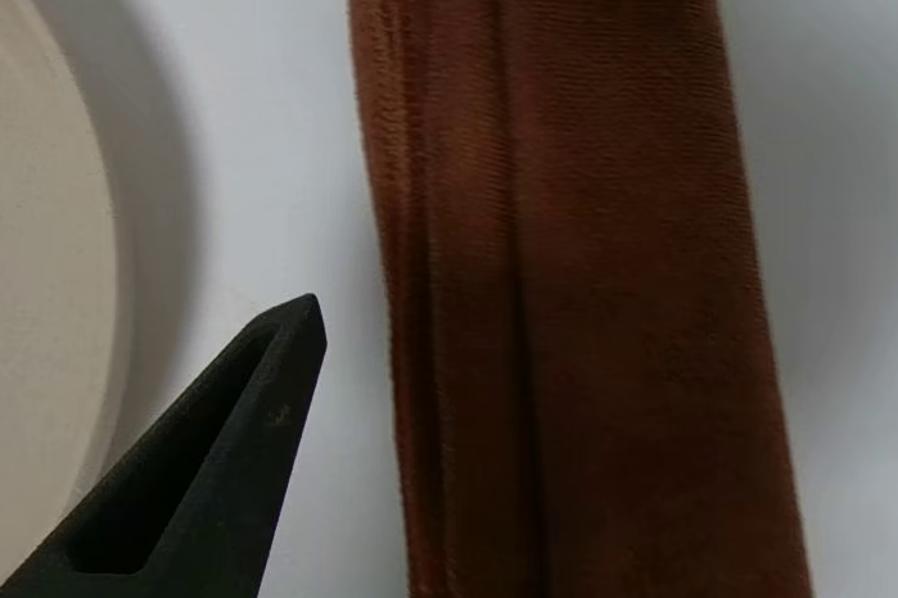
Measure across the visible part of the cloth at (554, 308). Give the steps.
Physical span ≈ 8.3 cm
Endpoints: (391, 333), (760, 278)
Span in pixels = √((760 - 391)² + (333 - 278)²) = 373 px
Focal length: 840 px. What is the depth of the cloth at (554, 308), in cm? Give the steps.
Depth = focal length × physical span / span in pixels = 840 × 8.3 / 373 = 18.7 cm
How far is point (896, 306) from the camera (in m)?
0.235
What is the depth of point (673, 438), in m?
0.169
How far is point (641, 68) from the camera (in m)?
0.179
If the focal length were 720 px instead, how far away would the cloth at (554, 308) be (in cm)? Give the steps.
Depth = focal length × physical span / span in pixels = 720 × 8.3 / 373 = 16.0 cm
